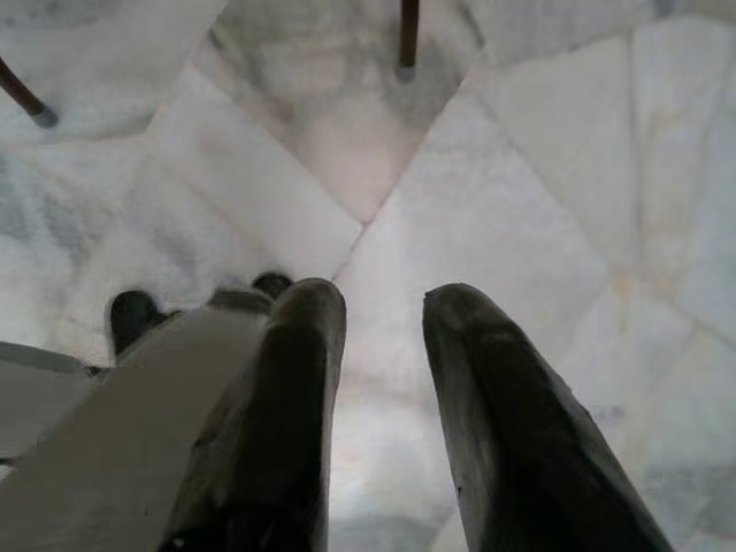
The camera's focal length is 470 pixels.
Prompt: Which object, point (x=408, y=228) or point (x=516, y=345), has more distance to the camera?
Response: Point (x=408, y=228).

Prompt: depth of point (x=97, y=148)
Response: 609 mm.

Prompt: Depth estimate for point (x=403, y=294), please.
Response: 645 mm.

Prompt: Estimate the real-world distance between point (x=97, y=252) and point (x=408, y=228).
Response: 418 mm.

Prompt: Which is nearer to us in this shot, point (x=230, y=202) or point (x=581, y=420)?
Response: Point (x=581, y=420).

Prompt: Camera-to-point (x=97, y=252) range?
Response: 618 mm.

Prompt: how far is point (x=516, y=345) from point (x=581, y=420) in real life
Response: 13 mm.

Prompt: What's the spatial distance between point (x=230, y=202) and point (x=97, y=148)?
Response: 185 mm.

